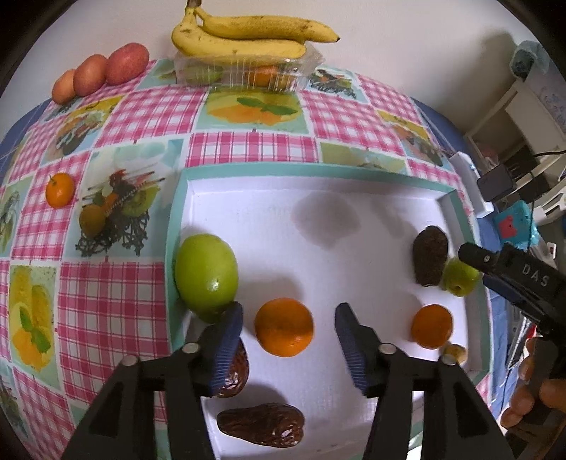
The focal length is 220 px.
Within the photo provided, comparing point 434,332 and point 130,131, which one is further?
point 130,131

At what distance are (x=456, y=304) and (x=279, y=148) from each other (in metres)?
0.247

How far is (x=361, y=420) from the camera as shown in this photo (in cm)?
12.7

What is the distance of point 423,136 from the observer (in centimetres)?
27.9

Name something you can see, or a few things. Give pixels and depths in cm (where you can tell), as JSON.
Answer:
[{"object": "fruit-print checked tablecloth", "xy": [117, 290], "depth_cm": 12.3}, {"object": "clear plastic box", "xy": [248, 73]}, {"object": "mandarin", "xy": [284, 326], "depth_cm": 10.9}, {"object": "white foam tray", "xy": [318, 212], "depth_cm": 17.3}]

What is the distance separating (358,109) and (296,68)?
4.29 inches

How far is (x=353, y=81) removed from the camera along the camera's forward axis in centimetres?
28.4

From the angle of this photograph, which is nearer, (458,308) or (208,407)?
(208,407)

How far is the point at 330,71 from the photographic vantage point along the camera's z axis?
0.280 metres

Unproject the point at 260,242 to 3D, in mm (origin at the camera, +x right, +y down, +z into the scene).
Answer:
(-18, -5, 156)

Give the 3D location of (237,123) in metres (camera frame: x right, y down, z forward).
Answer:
(-0.048, -0.123, 0.185)

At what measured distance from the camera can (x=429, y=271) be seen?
0.162 meters

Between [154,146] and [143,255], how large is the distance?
10.7 centimetres

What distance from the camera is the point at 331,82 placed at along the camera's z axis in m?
0.268

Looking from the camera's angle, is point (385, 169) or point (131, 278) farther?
point (385, 169)

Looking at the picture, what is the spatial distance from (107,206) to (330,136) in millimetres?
226

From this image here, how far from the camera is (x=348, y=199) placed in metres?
0.185

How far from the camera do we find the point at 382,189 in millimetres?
191
